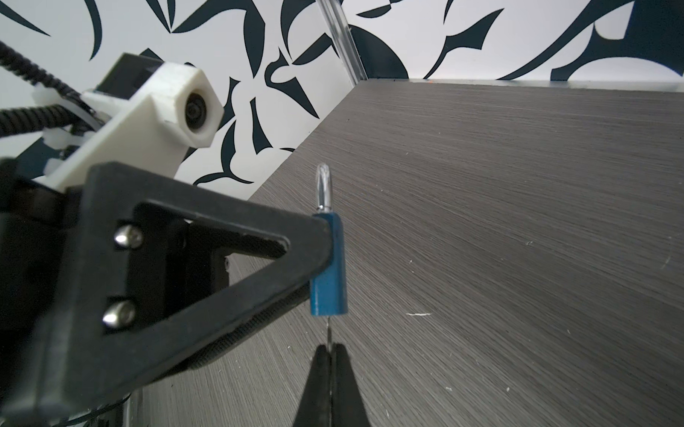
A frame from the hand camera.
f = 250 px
Estimate how far the spot at [215, 416] lies from the spot at [470, 50] in the physical scene. Tell me briefly.
Answer:
62.7 cm
In this image, which is closer: the spot at [417, 164] or the spot at [215, 416]? Tell me briefly.
Answer:
The spot at [215, 416], by the look of it.
Estimate how far from the lens the spot at [426, 382] is. Tell me briefly.
Answer:
22.6 cm or so.
what is distance between the spot at [426, 382] and the spot at [100, 383]
Tell me briefly.
Answer:
Looks like 23.5 cm.
What's the distance from my viewpoint to the spot at [470, 50]? Tell me briefly.
Answer:
Maybe 43.9 cm.
From the viewpoint of this shot, is the spot at [321, 57] under 100 cm away?
Answer:
yes
